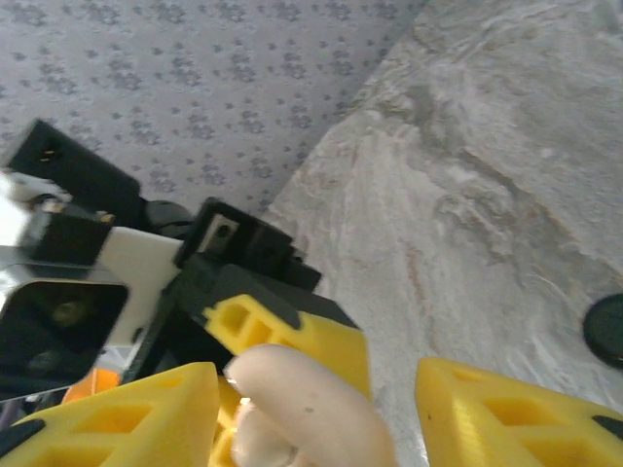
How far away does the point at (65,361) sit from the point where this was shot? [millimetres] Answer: The depth is 121 millimetres.
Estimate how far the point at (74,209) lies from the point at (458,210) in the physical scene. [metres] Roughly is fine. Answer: Somewhere around 0.35 metres.
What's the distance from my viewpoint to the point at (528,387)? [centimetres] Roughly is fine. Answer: Somewhere near 7 centimetres.
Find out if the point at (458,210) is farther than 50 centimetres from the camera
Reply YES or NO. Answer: NO
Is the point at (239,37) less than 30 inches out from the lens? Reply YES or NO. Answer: YES
